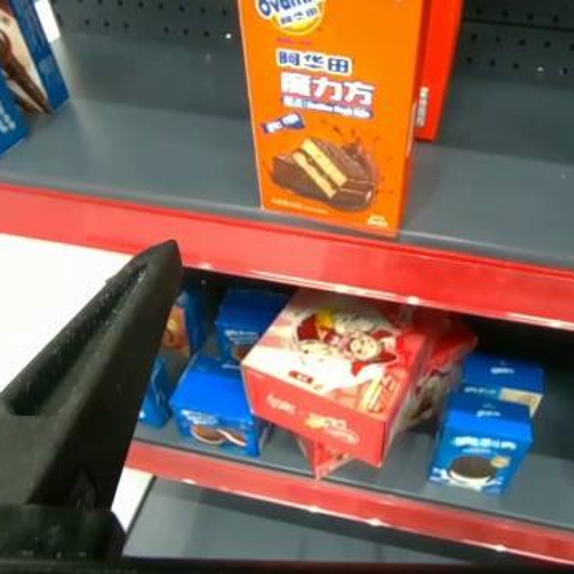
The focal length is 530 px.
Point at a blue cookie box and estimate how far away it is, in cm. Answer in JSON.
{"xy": [486, 424], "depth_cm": 59.4}
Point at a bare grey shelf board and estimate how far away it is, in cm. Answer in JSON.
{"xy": [571, 170], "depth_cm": 43.3}
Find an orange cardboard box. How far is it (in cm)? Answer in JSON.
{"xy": [330, 48], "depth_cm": 27.6}
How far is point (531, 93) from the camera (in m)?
0.53
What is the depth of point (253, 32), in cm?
28.3
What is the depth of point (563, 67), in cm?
53.3
